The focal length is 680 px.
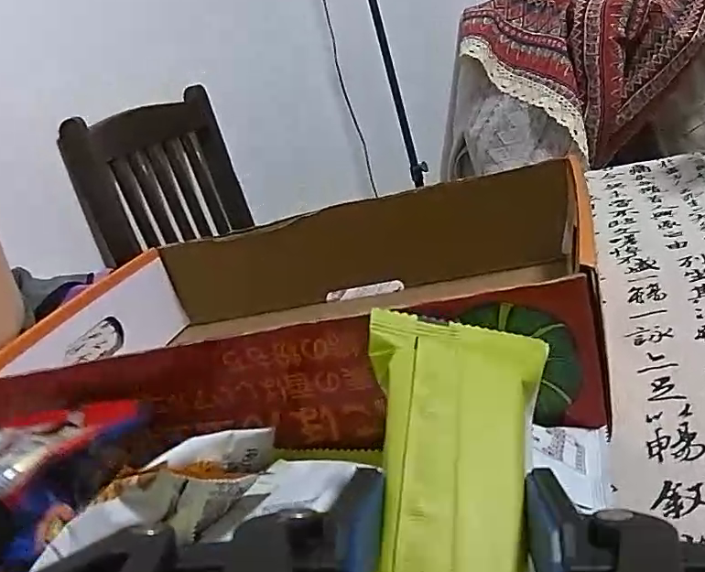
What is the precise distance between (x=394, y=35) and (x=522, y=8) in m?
0.644

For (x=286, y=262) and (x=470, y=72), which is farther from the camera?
(x=470, y=72)

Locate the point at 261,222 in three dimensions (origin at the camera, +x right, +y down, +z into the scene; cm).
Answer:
(-20.9, -14.4, 154.3)

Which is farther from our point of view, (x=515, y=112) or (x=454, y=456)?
(x=515, y=112)

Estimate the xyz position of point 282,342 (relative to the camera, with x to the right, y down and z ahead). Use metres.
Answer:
(-0.027, 0.021, 0.259)

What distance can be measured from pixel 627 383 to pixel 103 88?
1068 millimetres

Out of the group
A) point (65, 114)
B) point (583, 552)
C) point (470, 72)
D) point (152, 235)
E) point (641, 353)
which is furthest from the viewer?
point (470, 72)

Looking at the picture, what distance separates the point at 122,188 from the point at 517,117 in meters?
0.677

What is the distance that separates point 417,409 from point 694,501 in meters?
0.123

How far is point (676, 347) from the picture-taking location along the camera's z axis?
29.3 cm

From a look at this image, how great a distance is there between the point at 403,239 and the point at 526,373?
1.078 feet

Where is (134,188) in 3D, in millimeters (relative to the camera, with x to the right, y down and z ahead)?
(-367, -162, 1091)

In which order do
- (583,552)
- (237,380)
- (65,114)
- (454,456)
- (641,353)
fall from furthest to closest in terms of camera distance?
(65,114)
(641,353)
(237,380)
(454,456)
(583,552)

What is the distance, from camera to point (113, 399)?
11.66 inches

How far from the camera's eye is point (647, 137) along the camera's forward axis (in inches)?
45.54

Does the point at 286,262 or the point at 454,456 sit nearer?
the point at 454,456

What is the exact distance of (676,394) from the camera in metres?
0.257

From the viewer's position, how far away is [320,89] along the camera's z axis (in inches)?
76.64

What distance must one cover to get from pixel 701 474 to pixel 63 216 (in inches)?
38.42

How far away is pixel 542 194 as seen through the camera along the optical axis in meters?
0.432

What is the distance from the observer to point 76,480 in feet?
0.788

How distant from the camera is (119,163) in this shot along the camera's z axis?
41.92 inches

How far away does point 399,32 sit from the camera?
178.4 centimetres
